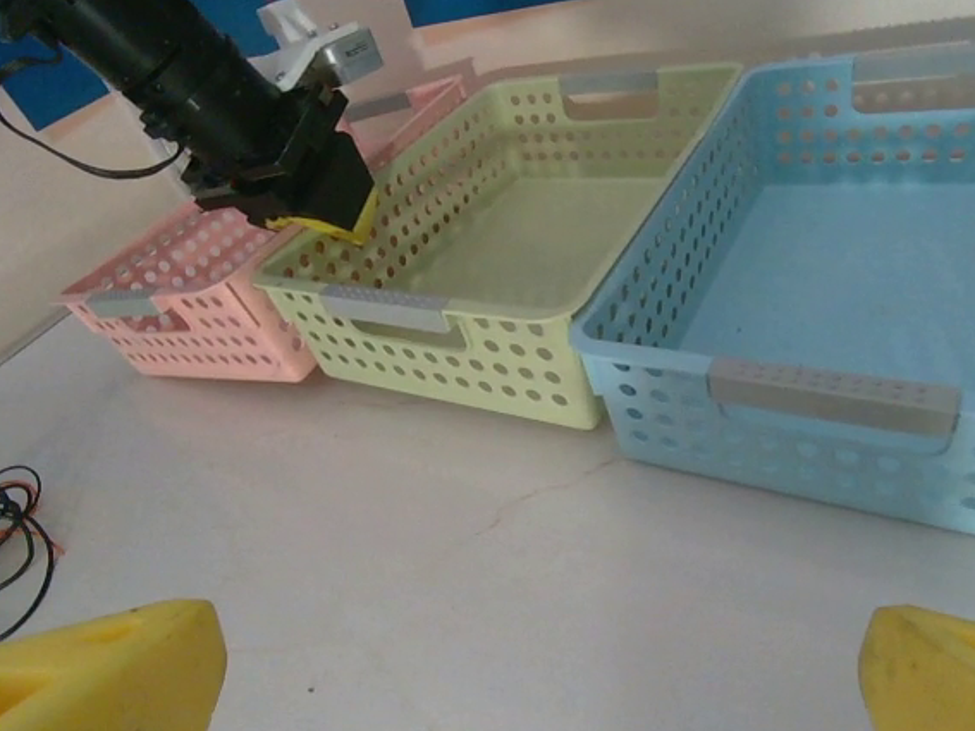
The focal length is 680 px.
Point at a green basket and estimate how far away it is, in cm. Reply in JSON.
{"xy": [518, 203], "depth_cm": 55.8}
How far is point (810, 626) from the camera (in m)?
0.252
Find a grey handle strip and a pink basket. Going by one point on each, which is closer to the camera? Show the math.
Grey handle strip: pixel (900, 406), depth ~ 21.4 cm
Pink basket: pixel (177, 303), depth ~ 38.5 cm
Depths: 21.4 < 38.5
Closer: grey handle strip
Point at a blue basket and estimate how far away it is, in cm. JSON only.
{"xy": [838, 317], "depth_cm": 36.6}
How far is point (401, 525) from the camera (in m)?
0.344
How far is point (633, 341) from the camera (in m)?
0.326
